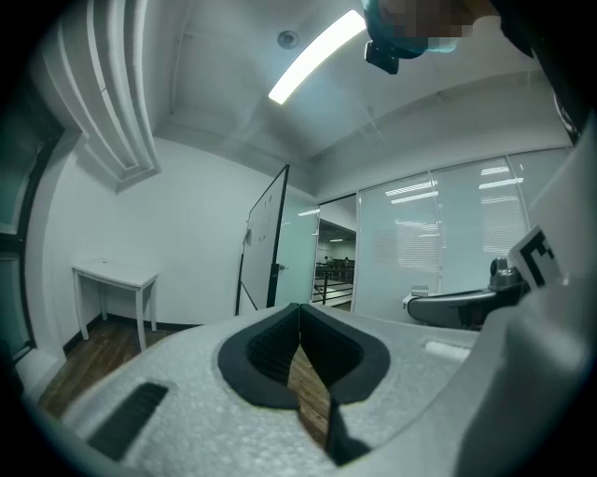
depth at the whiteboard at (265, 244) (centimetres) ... 81.4
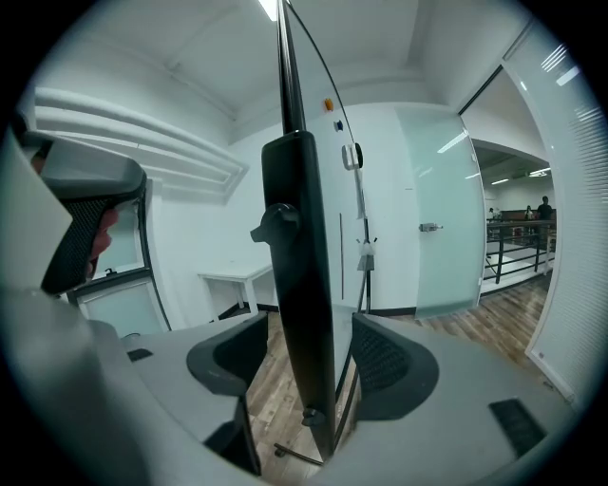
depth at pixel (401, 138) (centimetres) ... 113.4
